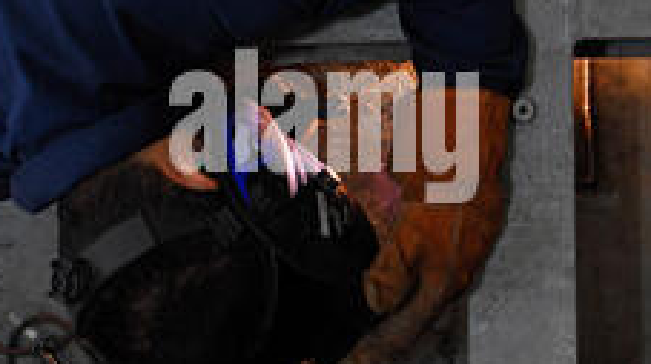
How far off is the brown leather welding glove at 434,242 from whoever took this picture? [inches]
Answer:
60.0 inches
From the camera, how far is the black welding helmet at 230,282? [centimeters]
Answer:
138.1 centimeters
